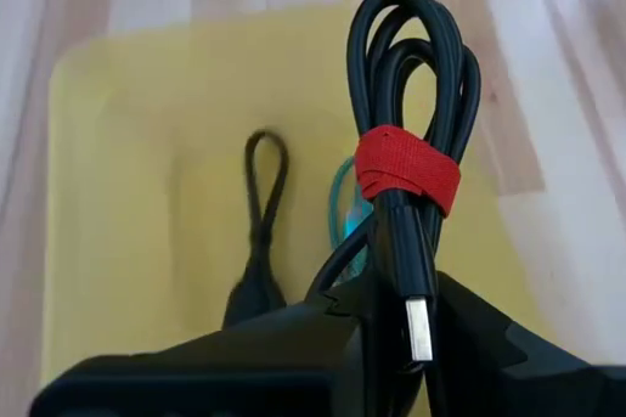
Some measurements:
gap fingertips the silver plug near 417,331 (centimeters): 2.8
